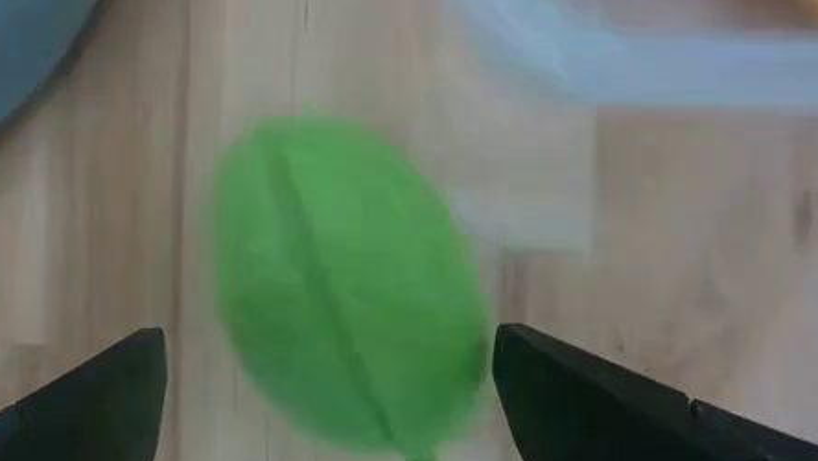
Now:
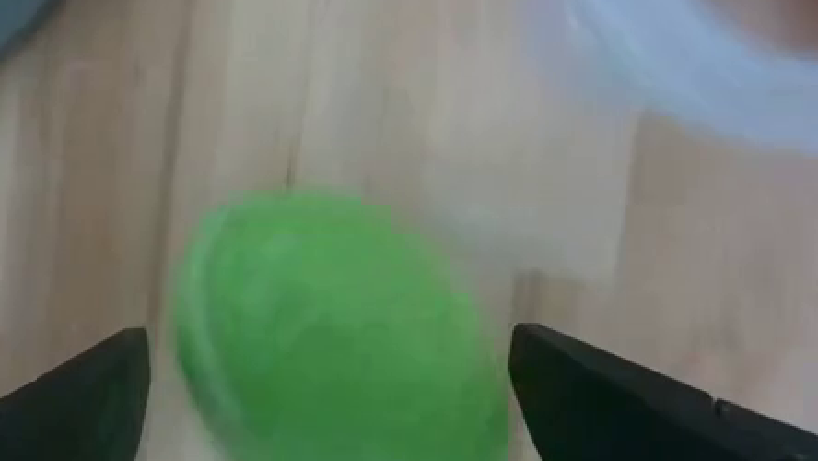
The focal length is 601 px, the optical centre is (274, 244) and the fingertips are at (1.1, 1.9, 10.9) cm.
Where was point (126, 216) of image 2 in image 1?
[146, 231]
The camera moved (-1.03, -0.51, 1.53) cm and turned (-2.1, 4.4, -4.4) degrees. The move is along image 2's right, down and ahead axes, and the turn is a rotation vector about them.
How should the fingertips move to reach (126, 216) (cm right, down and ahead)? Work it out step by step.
Same point in image 1: (146, 231)
Lens distortion: small
With the camera's turn undone = (146, 231) rotated by (2.1, -4.4, 4.4) degrees = (99, 197)
Disparity in x = 99 - 126 = -27 px
Pixels from centre = 99 - 274 = -175 px
Depth = (focal length * move right - pixels from centre * move ahead) / disparity = (601 * (-1.03) - (-175) * 1.53) / (-27) = (-619.03 - (-267.75)) / (-27) = -351.28 / (-27) = 13.0 cm
Right of the camera = (x - centre x) * depth / focal length = (126 - 274) * 13.0 / 601 = -3.2 cm
Down from the camera = (y - centre y) * depth / focal length = (216 - 244) * 13.0 / 601 = -0.6 cm
Offset = (right, down, depth) - fingertips = (-3.2, -0.6, 13.0) - (1.1, 1.9, 10.9) = (-4.3, -2.5, 2.1) cm
If I closed now, would that point be between the fingertips? no
